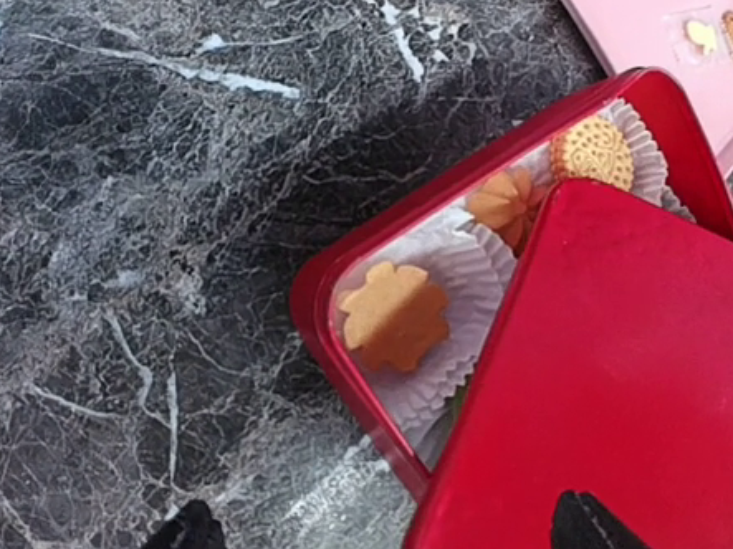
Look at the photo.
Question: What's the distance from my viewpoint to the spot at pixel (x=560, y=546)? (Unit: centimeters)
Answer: 9.2 cm

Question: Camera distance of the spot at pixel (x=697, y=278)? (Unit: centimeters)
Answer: 19.6 cm

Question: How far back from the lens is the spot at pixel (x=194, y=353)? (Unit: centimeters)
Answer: 21.1 cm

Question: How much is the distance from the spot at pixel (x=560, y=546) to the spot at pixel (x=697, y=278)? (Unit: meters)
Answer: 0.147 m

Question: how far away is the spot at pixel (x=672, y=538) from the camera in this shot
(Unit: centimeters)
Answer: 14.9 cm

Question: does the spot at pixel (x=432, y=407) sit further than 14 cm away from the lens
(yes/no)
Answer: Yes

